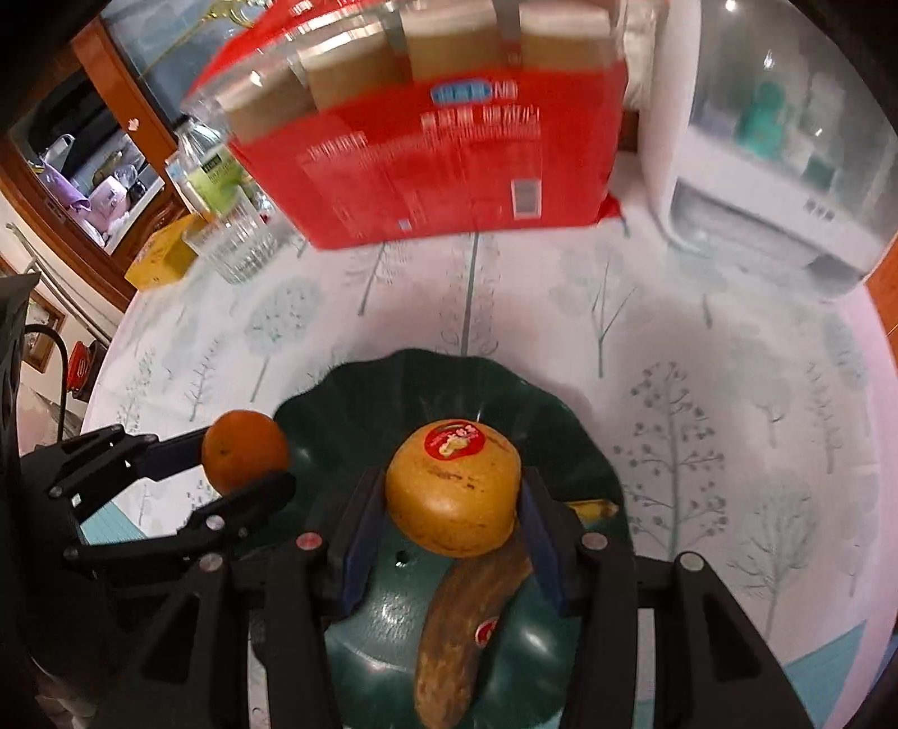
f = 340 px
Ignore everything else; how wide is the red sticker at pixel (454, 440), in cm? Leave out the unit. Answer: 2.0
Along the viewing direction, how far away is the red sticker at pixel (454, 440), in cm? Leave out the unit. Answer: 11.2
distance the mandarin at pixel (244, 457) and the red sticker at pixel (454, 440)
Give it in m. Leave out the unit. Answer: 0.092
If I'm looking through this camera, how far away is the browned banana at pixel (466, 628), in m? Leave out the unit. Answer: 0.126
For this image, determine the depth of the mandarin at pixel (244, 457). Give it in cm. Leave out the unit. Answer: 12.7
